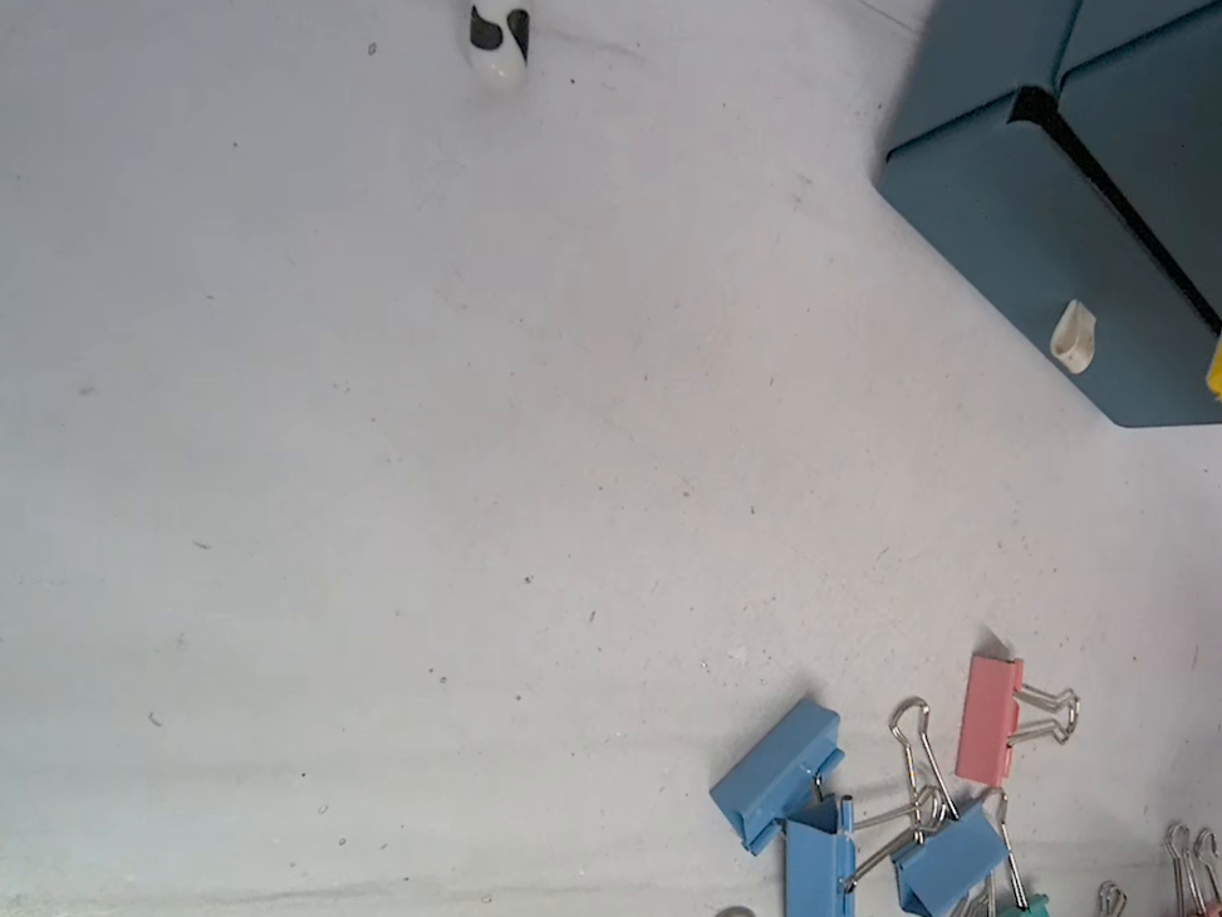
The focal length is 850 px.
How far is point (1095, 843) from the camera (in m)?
0.44
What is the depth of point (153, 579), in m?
0.21
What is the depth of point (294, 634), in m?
0.22
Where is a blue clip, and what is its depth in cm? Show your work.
Pixel: (790, 759)
Edge pixels: (732, 825), (838, 717)
Apparent size = sqrt((838 - 732)**2 + (825 - 717)**2) = 151 px
Real size ~ 5.3 cm
Distance from the camera = focal length * real size / apparent size = 850 * 5.3 / 151 = 29.8 cm
